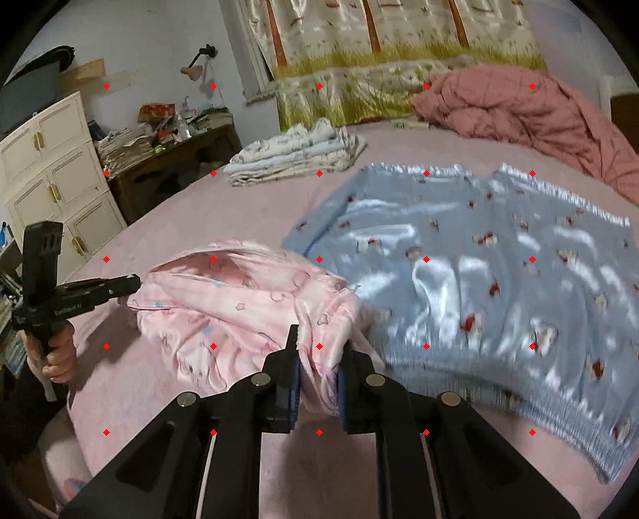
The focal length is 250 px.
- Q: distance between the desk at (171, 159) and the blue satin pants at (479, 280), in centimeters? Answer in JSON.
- {"value_cm": 150.8}
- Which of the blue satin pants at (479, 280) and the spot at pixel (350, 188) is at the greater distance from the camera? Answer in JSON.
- {"value": "spot at pixel (350, 188)"}
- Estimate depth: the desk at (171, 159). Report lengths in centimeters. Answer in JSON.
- {"value_cm": 111.6}
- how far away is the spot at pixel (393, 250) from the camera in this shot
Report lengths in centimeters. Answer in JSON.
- {"value_cm": 23.1}
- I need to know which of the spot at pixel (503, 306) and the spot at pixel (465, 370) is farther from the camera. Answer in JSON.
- {"value": "spot at pixel (503, 306)"}
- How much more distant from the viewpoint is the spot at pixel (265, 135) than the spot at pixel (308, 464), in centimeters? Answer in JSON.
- {"value_cm": 129.8}
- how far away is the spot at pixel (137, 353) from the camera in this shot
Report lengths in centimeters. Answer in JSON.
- {"value_cm": 19.2}
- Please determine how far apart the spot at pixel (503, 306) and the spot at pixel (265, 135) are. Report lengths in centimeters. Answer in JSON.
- {"value_cm": 162.3}
